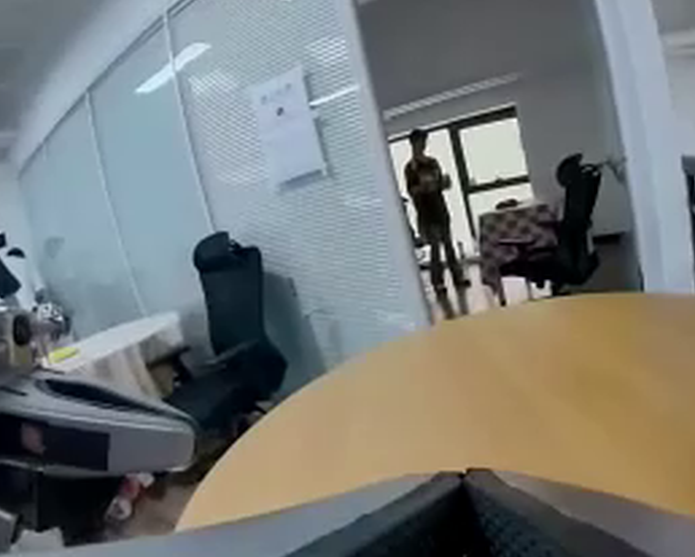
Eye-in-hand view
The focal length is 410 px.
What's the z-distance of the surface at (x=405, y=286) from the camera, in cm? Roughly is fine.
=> around 168 cm
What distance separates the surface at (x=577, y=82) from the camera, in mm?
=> around 3299 mm
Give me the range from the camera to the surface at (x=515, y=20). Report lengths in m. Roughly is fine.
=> around 3.41 m
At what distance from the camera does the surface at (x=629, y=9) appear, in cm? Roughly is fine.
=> around 90 cm
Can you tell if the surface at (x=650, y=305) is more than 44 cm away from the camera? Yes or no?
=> yes
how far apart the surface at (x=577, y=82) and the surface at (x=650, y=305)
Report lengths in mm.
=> around 3690 mm
